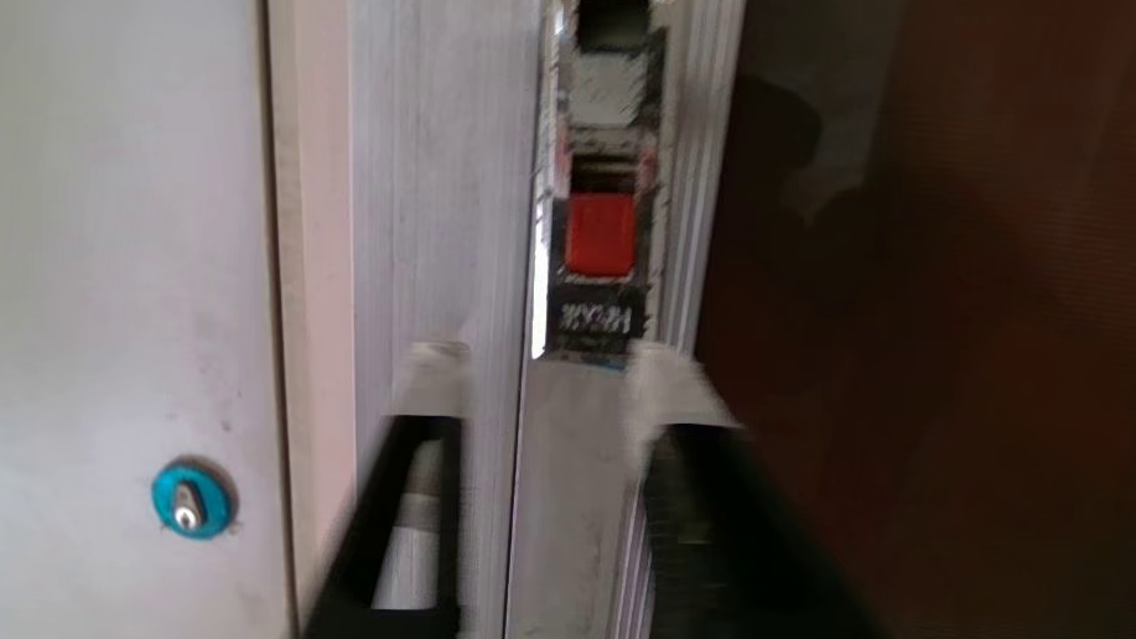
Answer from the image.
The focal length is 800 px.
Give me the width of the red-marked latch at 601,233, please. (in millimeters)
About 12 millimeters
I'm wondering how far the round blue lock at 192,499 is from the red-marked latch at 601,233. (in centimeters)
About 39 centimeters
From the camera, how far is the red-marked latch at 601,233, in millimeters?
About 131 millimeters
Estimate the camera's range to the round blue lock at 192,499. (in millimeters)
About 461 millimeters
